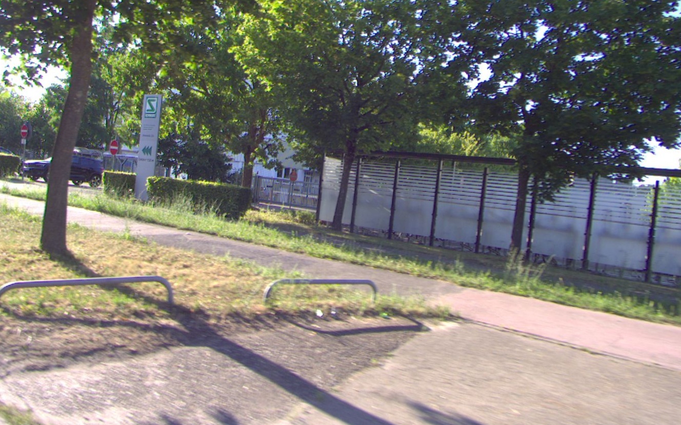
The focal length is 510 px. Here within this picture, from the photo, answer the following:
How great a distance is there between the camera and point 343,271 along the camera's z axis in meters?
8.96

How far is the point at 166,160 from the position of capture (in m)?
35.7

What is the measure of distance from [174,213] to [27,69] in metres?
8.17

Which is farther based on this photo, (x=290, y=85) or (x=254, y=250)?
(x=290, y=85)

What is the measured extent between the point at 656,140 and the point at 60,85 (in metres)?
45.7

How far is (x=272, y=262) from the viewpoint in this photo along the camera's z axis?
8984 millimetres

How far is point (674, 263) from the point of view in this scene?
46.3 ft

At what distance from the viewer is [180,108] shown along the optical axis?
2054 centimetres

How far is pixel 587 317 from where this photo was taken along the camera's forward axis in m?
7.55

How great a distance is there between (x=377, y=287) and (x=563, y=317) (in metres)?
2.62

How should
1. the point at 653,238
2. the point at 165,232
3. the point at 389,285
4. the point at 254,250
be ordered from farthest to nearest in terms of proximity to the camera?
the point at 653,238
the point at 165,232
the point at 254,250
the point at 389,285

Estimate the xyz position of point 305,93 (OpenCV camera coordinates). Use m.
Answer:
(-1.01, -3.27, 14.25)

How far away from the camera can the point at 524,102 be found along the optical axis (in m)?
12.6

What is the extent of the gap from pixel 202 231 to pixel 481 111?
7.49 metres

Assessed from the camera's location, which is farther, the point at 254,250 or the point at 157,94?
the point at 157,94

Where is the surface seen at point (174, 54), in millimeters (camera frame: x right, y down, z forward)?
(-2368, -2170, 6983)

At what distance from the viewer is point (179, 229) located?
39.5ft

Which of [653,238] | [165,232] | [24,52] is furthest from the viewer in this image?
[653,238]

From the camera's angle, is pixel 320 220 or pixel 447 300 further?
pixel 320 220

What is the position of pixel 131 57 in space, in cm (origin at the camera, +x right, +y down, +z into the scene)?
(-814, -580, 1894)

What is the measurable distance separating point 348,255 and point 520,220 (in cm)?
576

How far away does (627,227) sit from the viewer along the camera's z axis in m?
14.6

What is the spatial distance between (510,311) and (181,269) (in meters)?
4.85
